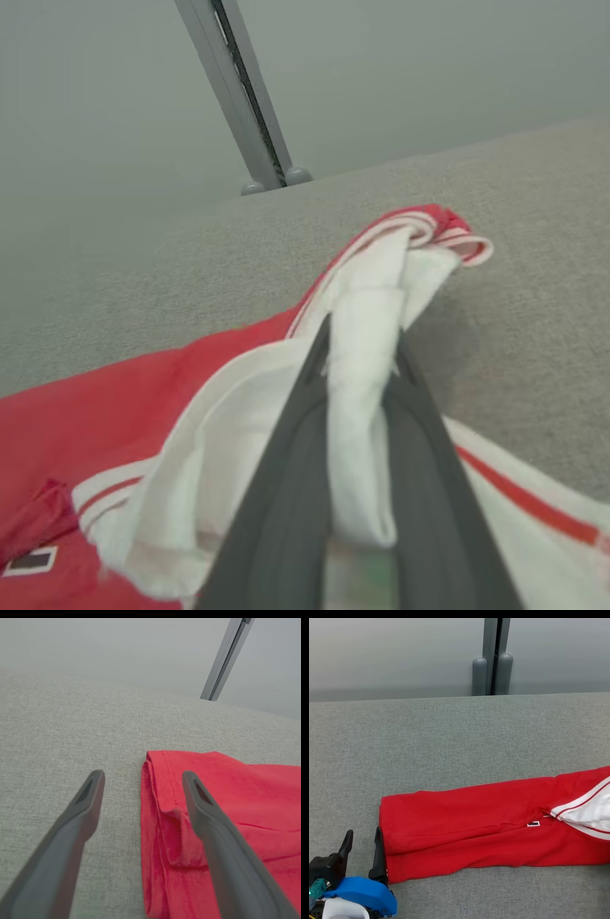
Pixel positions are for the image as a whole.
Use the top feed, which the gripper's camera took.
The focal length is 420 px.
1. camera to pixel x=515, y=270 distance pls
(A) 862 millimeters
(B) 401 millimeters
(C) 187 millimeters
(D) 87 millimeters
C
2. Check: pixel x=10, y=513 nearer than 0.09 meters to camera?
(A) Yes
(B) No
B
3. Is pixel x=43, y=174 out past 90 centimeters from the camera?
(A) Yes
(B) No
B
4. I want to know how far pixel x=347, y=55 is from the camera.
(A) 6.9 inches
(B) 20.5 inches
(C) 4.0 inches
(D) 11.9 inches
B
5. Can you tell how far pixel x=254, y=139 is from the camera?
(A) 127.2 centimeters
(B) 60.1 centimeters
B
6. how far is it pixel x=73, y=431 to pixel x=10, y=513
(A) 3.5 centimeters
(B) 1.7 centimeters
A
